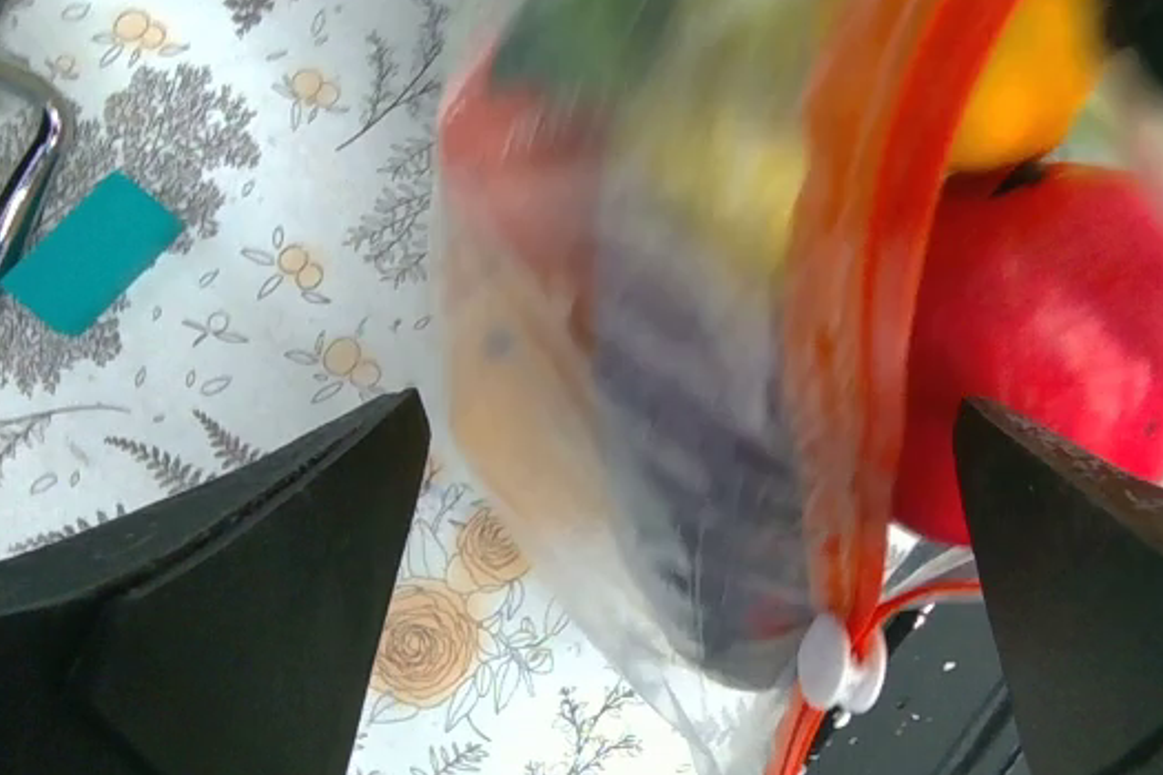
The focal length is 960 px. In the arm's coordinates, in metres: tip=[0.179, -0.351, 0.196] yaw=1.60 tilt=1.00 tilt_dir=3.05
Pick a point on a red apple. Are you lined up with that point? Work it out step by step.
Red apple: at (1064, 297)
Spot straight below the gripper: (597, 409)
Gap right in the image ≈ 0.056 m
Gap up in the image ≈ 0.017 m
Image right, in the arm's axes = (cos(yaw), sin(yaw)) = (cos(1.60), sin(1.60)) = (-0.029, 1.000)
Image up, in the arm's axes = (-sin(yaw), cos(yaw)) = (-1.000, -0.029)
Move = gap right × image right + gap up × image up = 0.056 × (-0.029, 1.000) + 0.017 × (-1.000, -0.029) = (-0.019, 0.056) m
Target = tip + move = (0.179, -0.351) + (-0.019, 0.056) = (0.160, -0.295) m
Distance to move = √((-0.019)² + 0.056²) = 0.059 m
Lined up (within 0.02 m)? 0.059 ≥ 0.02, so no
